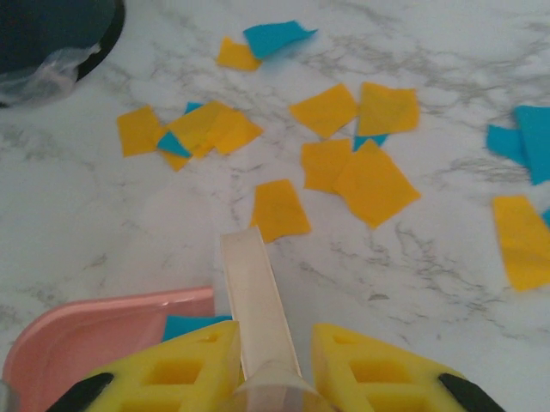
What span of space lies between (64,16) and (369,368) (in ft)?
1.32

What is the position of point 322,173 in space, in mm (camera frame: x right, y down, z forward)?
(42, -31, 298)

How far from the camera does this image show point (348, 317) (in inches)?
9.78

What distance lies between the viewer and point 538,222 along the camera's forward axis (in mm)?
267

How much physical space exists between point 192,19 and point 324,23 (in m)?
0.15

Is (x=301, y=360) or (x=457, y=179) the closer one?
(x=301, y=360)

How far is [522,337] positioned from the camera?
9.26 inches

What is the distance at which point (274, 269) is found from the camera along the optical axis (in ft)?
0.87

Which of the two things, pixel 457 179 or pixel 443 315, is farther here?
pixel 457 179

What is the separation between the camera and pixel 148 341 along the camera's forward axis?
9.67 inches

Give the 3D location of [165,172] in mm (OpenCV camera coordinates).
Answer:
(-100, -33, 308)

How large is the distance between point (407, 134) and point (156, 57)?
27.6 cm

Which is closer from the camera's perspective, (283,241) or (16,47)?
(283,241)

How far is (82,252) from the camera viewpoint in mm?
282

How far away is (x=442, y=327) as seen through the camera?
241 mm

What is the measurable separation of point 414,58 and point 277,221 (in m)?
0.23

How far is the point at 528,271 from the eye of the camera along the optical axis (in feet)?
0.83

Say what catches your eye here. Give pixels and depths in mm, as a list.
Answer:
- shallow pink plastic dustpan (103, 330): 248 mm
- slim cream plastic brush (253, 282): 157 mm
